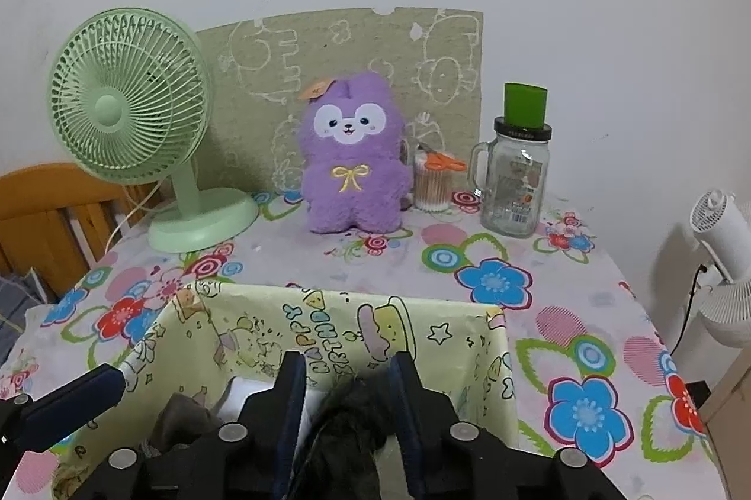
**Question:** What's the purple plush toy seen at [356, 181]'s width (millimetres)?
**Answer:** About 118 mm.

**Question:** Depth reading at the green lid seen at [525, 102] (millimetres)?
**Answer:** Its depth is about 339 mm.

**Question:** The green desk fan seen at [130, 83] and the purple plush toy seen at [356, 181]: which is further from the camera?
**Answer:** That would be the purple plush toy.

